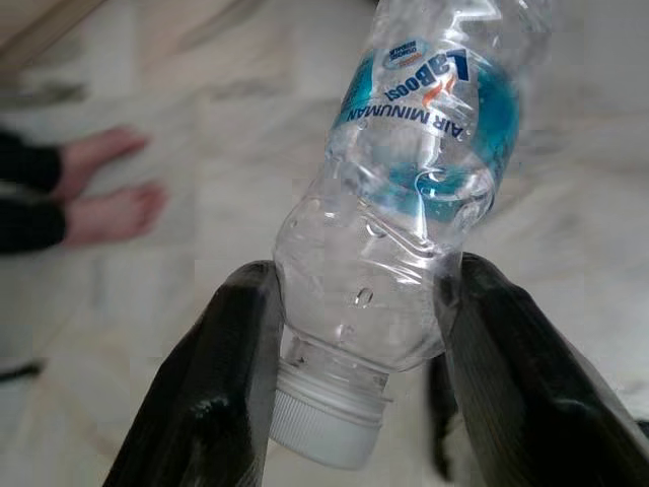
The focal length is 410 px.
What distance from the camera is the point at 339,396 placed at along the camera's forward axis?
92mm

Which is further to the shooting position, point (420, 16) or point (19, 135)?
point (19, 135)

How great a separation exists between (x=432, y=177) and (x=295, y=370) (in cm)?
5.5

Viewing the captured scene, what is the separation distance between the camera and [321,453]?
90 millimetres

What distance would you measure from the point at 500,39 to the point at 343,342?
0.285ft

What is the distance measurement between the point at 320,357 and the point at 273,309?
0.017 meters

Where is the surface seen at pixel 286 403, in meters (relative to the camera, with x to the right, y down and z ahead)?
(-0.009, 0.037, 0.091)

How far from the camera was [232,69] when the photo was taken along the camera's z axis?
842 millimetres

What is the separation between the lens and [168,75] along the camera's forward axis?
2.814 ft

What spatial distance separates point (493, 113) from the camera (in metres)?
0.103

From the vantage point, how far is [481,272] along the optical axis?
90 mm

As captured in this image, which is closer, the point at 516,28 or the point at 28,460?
the point at 516,28

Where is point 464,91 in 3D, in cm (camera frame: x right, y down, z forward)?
(3.4, -3.6, 10.1)

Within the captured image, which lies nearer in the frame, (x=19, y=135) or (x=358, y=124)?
(x=358, y=124)

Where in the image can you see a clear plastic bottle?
(406, 213)

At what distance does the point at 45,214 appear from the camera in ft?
2.495

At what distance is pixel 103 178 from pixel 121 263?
0.587ft

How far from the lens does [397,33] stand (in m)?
0.110
